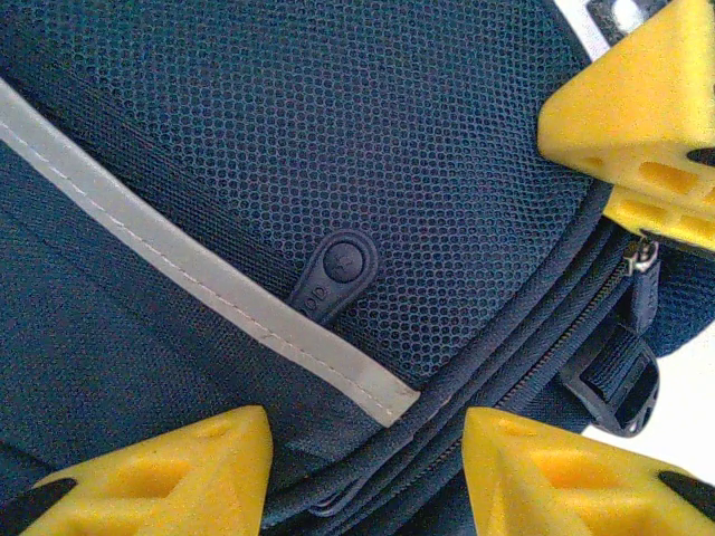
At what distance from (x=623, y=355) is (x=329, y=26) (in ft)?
0.409

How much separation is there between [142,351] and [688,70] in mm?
120

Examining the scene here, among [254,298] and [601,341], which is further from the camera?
[601,341]

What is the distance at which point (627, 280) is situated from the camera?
12.6cm

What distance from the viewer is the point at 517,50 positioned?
10.9cm

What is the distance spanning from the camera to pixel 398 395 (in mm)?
95

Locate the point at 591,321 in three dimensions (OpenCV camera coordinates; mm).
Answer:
(65, 16, 122)

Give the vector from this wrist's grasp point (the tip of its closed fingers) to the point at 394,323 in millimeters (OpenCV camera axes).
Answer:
(6, -22, 3)

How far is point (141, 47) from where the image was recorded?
8.4 cm

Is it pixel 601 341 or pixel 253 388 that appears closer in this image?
pixel 253 388

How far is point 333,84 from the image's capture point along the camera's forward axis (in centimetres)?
9.4

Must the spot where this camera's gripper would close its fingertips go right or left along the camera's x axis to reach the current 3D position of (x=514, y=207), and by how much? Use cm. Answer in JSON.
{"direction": "right", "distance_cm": 3.6}

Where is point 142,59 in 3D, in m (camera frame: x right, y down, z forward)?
(-0.042, -0.040, 0.084)

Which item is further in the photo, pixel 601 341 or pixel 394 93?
pixel 601 341

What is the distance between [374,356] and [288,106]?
0.056 m

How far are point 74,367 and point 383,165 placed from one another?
0.255ft

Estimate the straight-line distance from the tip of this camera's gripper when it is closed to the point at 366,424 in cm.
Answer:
0.2

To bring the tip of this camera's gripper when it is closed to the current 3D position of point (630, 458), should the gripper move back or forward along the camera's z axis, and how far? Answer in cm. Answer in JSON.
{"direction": "back", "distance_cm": 2.6}

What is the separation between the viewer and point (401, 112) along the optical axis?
0.320 feet

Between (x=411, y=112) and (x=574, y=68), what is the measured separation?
49mm

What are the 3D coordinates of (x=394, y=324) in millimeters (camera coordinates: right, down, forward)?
(8, 13, 96)

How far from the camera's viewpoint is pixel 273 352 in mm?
91

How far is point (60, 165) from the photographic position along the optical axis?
0.265ft

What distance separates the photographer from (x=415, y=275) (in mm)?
97

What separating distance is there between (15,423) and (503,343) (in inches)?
4.23
